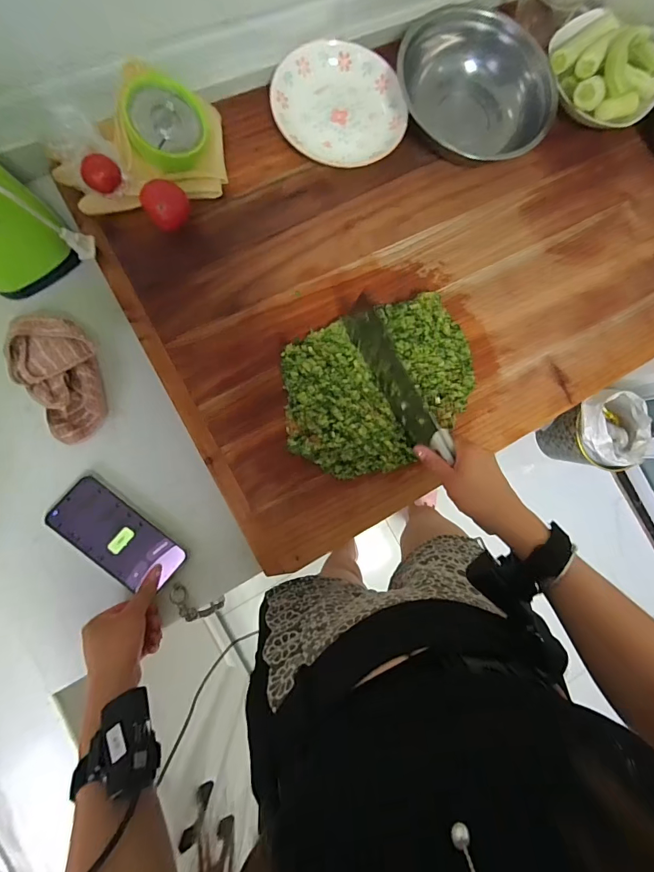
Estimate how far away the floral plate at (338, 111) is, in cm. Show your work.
Edge pixels: (269, 105), (407, 105)
Actual span across the line of sight ≈ 18.6 cm
Apparent span = 407 − 269 = 138 px
Focal length ≈ 410 px
Depth = focal length × actual span / apparent span = 410 × 18.6 / 138 = 55.3 cm
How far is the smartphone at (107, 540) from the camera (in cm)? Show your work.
Edge pixels: (63, 494), (170, 580)
Actual span across the line of sight ≈ 16.6 cm
Apparent span = √((170 − 63)² + (580 − 494)²) = 137 px
Depth = focal length × actual span / apparent span = 410 × 16.6 / 137 = 49.7 cm
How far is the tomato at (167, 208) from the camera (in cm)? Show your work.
Edge pixels: (149, 181), (182, 226)
Actual span across the line of sight ≈ 6.7 cm
Apparent span = √((182 − 149)² + (226 − 181)²) = 56 px
Depth = focal length × actual span / apparent span = 410 × 6.7 / 56 = 49.1 cm
